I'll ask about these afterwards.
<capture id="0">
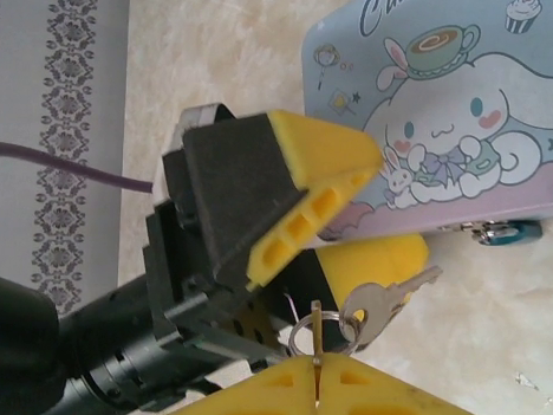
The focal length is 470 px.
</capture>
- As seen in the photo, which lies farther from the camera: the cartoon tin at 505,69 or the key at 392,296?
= key
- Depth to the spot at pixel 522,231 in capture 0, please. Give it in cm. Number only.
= 22.3
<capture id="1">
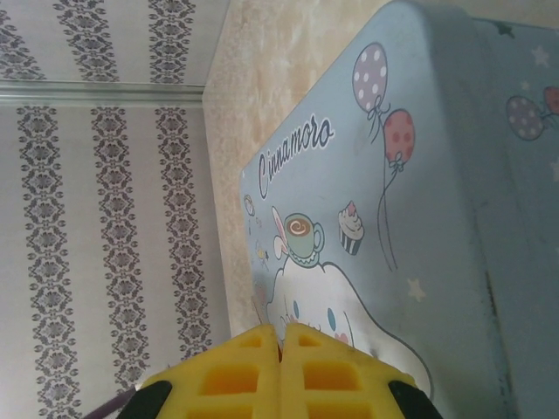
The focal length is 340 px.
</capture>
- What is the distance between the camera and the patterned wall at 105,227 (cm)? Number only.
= 72.4
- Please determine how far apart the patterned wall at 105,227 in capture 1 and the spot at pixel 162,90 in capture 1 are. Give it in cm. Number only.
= 32.8
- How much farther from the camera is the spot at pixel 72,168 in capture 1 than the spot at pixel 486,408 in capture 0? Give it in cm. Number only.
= 46.5
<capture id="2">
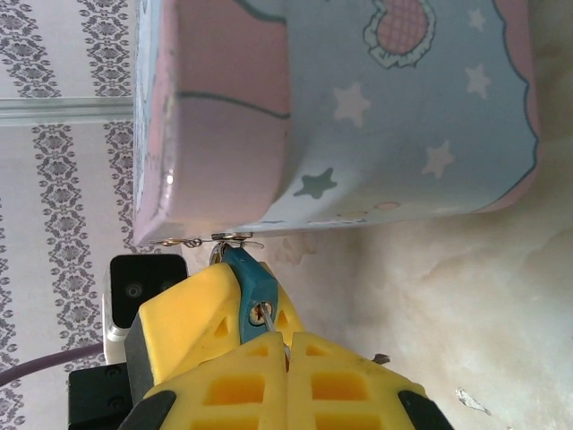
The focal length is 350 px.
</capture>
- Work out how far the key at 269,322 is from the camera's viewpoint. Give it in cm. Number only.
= 10.9
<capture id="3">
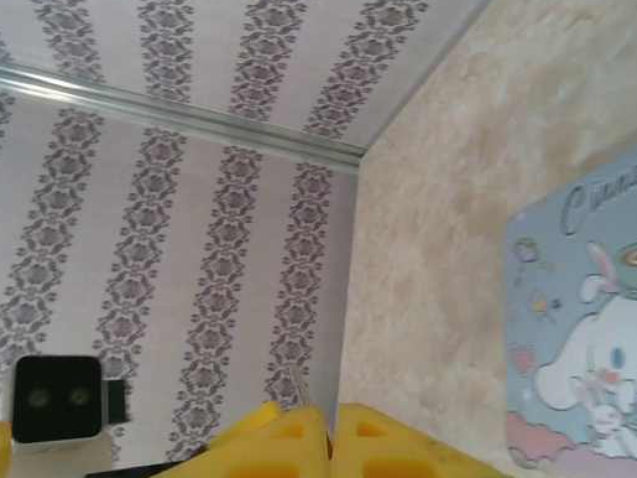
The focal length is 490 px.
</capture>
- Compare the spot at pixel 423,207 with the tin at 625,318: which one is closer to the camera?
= tin at 625,318
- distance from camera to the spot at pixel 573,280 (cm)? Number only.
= 21.2
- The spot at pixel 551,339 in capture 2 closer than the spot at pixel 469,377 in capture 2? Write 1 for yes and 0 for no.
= 1
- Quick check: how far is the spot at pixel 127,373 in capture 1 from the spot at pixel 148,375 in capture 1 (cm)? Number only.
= 4.4
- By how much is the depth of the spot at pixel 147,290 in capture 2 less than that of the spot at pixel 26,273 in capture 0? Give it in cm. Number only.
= 52.0
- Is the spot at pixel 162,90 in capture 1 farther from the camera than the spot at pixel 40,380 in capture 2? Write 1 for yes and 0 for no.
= 1
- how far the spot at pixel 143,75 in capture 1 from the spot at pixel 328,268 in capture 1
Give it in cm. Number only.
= 74.0
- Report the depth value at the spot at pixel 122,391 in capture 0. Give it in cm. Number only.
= 20.3
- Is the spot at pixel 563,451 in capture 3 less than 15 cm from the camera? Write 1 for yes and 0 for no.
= 0
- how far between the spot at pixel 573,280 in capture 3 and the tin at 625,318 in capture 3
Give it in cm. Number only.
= 3.3
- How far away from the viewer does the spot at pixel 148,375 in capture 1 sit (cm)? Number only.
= 71.7
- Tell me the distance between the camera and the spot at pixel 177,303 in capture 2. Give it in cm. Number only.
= 11.3
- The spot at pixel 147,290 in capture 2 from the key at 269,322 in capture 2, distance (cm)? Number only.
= 10.3
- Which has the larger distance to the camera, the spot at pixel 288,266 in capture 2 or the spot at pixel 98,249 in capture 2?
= spot at pixel 98,249 in capture 2
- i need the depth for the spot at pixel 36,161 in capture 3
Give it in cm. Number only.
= 77.1
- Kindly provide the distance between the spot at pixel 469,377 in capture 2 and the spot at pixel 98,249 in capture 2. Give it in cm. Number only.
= 72.8
